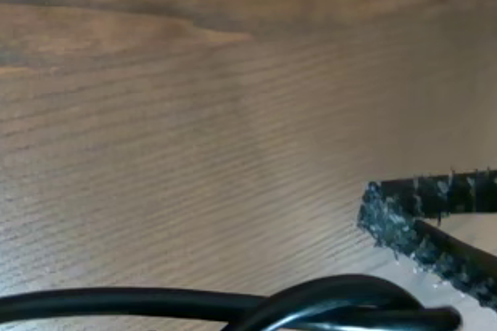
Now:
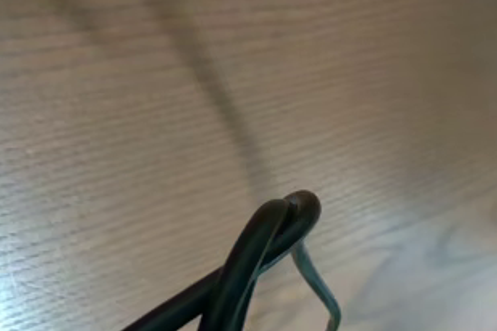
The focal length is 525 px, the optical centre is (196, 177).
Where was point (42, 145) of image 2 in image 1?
[12, 221]
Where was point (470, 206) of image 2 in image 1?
hidden
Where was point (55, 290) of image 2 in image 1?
out of view
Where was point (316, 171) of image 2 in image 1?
[284, 221]
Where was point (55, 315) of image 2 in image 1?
out of view
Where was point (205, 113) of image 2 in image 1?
[169, 177]
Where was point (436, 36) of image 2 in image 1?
[391, 85]
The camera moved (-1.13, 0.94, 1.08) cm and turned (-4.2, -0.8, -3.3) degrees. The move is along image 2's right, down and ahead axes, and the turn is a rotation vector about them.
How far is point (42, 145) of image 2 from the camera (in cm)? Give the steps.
In image 1: (12, 221)
Lens distortion: small
With the camera's turn undone = (12, 221) rotated by (4.2, 0.8, 3.3) degrees = (20, 172)
Disparity in y = 172 - 145 = 27 px
Pixels from centre = 172 - 177 = -5 px
Depth = (focal length × move down - pixels from centre × move ahead) / disparity = (525 × 0.94 - (-5) × 1.08) / 27 = (493.5 - (-5.4)) / 27 = 498.9 / 27 = 18.5 cm
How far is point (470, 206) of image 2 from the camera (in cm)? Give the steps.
In image 1: hidden, so can't triangulate
Depth ≈ 39.3 cm
